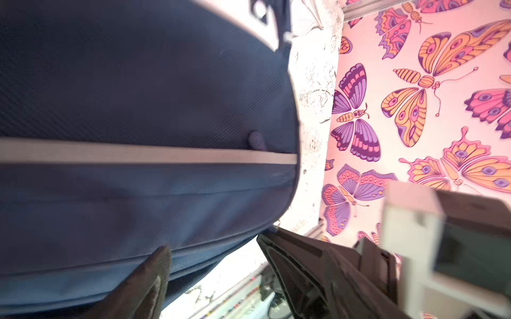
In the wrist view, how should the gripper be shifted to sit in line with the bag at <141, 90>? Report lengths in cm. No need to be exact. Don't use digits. six centimetres to the left; seven centimetres up
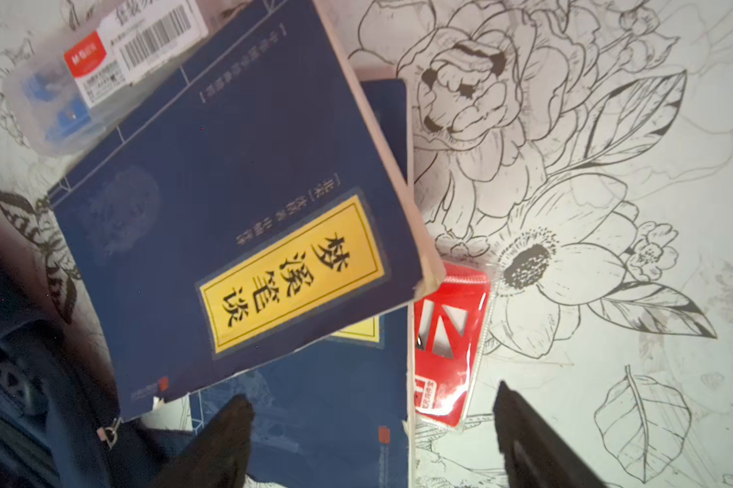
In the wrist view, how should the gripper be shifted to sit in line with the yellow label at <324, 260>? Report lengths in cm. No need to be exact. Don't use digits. two centimetres to the left; two centimetres up
